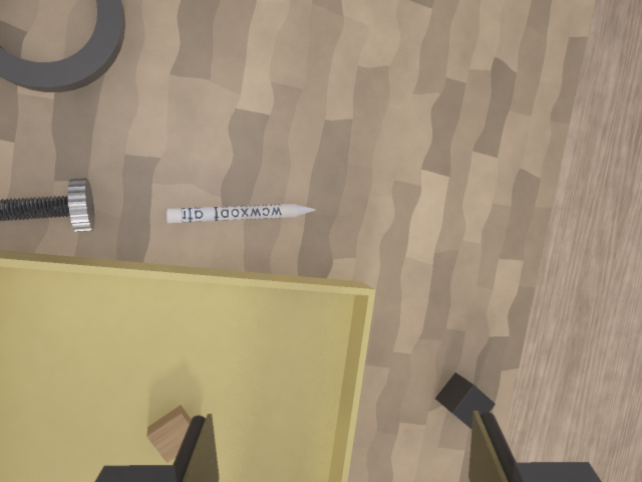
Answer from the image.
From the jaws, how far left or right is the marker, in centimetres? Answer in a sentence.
Lining my fingers up with the marker takes a sideways move of 8.2 cm to the left.
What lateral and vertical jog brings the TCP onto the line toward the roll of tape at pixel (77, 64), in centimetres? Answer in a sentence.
You point straight at the roll of tape after moving 18.1 cm to the left and 9.2 cm up.
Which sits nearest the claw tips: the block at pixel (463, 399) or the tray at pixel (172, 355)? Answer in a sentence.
Between the block at pixel (463, 399) and the tray, my fingertips are closest to the tray.
